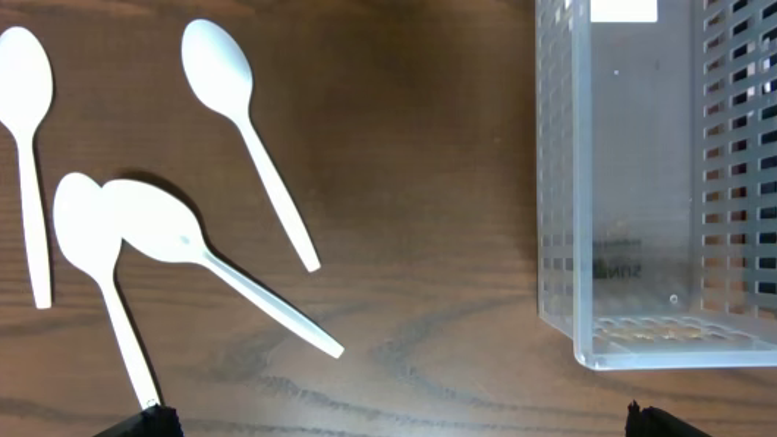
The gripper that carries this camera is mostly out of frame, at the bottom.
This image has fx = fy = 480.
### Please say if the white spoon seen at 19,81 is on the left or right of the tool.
Left

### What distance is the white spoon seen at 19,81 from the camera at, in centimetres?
28.1 centimeters

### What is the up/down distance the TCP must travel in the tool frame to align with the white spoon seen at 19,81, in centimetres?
4.6 centimeters up

